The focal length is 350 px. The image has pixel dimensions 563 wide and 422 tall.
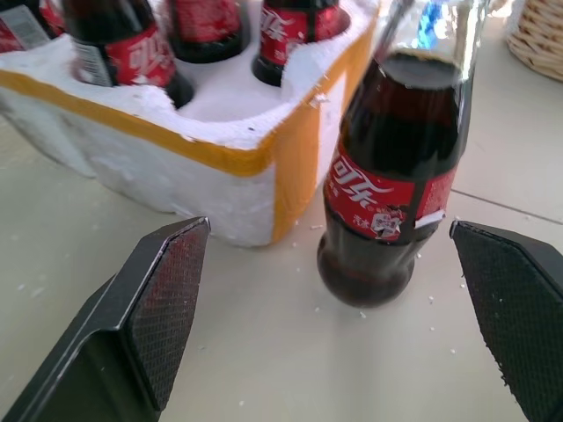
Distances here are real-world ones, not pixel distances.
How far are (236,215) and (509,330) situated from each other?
0.140m

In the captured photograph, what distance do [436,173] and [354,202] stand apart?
0.112ft

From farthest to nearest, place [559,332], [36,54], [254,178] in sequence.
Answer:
[36,54] > [254,178] > [559,332]

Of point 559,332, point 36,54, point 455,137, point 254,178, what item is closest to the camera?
point 559,332

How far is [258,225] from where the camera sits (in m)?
0.199

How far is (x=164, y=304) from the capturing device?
7.0cm

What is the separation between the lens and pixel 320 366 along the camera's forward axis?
0.199 metres

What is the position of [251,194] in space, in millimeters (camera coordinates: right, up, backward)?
(-13, 8, -171)

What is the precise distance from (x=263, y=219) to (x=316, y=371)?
0.092 metres

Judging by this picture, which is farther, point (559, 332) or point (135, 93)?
point (135, 93)

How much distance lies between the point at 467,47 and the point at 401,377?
169 mm

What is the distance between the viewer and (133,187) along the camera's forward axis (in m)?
0.233

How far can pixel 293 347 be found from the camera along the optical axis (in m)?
0.205

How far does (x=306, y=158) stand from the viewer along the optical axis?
0.671 feet

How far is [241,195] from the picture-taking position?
0.565 ft

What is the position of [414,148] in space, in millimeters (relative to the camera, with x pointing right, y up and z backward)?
(48, 22, -122)

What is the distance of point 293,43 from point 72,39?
0.120 meters

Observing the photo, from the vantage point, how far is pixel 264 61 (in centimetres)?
22.5

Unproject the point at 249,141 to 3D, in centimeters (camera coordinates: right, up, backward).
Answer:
(-1.2, 3.0, -14.8)

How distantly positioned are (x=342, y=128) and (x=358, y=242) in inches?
2.12

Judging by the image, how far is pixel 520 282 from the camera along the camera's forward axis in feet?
0.232

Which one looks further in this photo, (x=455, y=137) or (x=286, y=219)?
(x=286, y=219)
